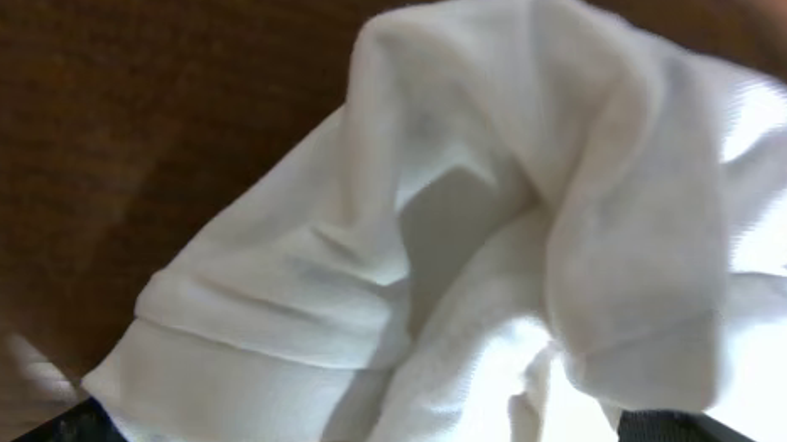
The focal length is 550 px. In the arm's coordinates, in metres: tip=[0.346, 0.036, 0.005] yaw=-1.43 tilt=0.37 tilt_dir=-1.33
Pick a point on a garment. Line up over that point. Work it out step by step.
Garment: at (573, 215)
Where the gripper would land: (375, 419)
Gap right in the image ≈ 0.021 m
Gap up in the image ≈ 0.041 m
Image right, in the arm's axes = (cos(yaw), sin(yaw)) = (cos(-1.43), sin(-1.43)) = (0.140, -0.990)
Image up, in the arm's axes = (-sin(yaw), cos(yaw)) = (0.990, 0.140)
Move = gap right × image right + gap up × image up = 0.021 × (0.140, -0.990) + 0.041 × (0.990, 0.140) = (0.044, -0.015) m
New position = tip + move = (0.346, 0.036) + (0.044, -0.015) = (0.390, 0.021) m
Length of the move = √(0.044² + (-0.015)²) = 0.046 m
Lined up before the move (within 0.02 m)? 0.046 ≥ 0.02, so no
